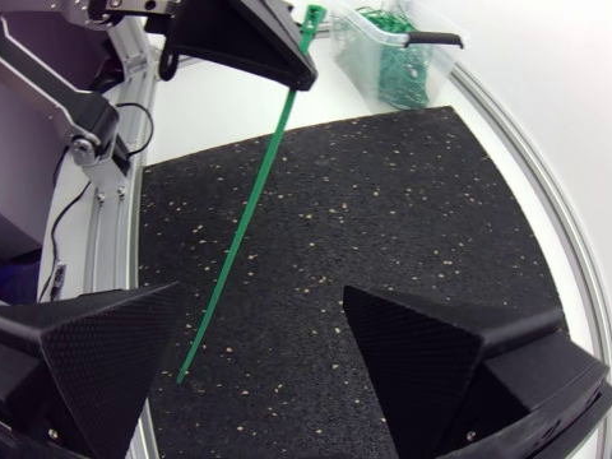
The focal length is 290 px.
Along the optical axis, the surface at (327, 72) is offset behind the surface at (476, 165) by 0.133 metres.
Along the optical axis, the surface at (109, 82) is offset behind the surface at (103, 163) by 0.224 metres.
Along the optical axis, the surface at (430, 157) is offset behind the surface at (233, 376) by 0.141 metres.
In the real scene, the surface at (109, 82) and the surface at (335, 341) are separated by 0.789 metres, point to point.
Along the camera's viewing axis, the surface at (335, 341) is 0.307 metres out.
